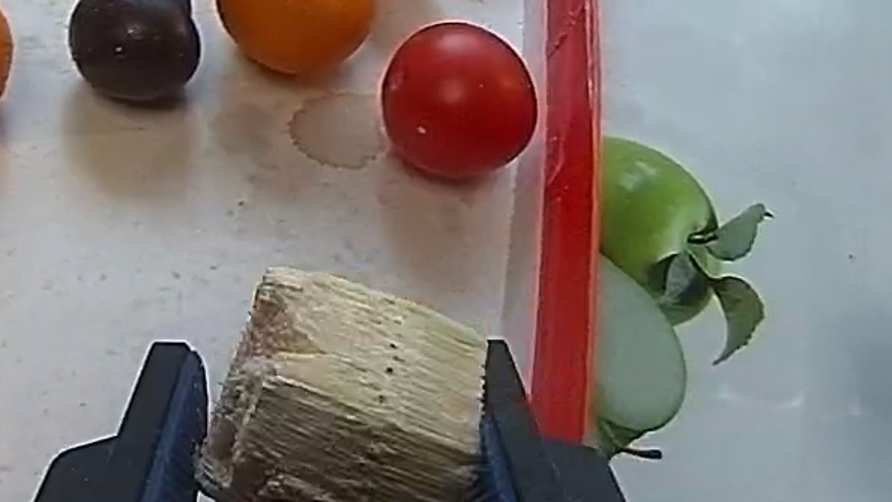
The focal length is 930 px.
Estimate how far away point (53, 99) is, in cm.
18.7
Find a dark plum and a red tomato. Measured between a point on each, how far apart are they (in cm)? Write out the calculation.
Dark plum: at (134, 32), depth ≈ 17.8 cm
Red tomato: at (460, 101), depth ≈ 17.9 cm
Offset in the image plane ≈ 6.5 cm
Depth offset = 17.9 − 17.8 = 0.1 cm
Straight-line distance = √(offset in the image plane² + depth offset²) = √(6.5² + 0.1²) = 6.5 cm
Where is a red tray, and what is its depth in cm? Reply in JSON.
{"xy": [565, 77], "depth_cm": 19.8}
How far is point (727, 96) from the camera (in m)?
0.233
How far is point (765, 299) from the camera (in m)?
0.197
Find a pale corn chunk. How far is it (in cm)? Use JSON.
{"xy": [346, 439], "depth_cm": 9.9}
